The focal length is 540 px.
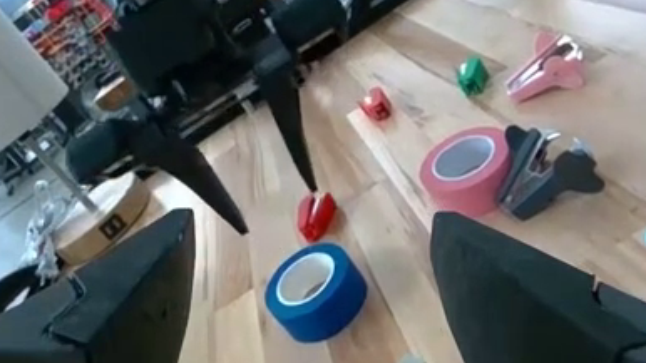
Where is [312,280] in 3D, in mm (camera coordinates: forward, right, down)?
(359, -8, 64)

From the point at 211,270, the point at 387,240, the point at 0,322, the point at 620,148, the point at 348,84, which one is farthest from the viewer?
the point at 348,84

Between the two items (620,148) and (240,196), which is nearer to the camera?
(620,148)

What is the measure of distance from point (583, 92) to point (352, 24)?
0.407 metres

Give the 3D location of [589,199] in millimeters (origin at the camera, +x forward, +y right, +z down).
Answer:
(314, 146, 10)

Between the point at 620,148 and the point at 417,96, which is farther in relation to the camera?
the point at 417,96

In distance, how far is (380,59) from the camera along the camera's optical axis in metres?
0.634

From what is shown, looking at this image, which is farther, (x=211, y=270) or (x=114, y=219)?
(x=114, y=219)

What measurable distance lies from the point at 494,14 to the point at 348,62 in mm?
188

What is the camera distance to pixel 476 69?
18.10 inches

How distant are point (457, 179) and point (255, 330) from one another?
0.172 meters

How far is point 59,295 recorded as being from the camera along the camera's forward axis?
66mm

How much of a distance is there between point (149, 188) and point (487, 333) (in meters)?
0.703

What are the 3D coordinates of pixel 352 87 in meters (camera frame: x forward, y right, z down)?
(0.612, 0.031, -0.106)

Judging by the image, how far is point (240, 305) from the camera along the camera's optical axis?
41.5 centimetres

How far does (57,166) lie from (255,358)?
0.446 metres

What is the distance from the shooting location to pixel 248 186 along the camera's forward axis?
0.567m

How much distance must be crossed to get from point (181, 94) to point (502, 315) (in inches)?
10.55

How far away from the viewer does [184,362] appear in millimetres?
398

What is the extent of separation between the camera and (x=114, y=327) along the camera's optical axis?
6.2 centimetres

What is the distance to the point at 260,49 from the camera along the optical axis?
318mm

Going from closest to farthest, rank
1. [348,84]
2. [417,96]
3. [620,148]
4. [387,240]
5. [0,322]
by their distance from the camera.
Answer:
[0,322], [620,148], [387,240], [417,96], [348,84]

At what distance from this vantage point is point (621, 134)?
0.338 m
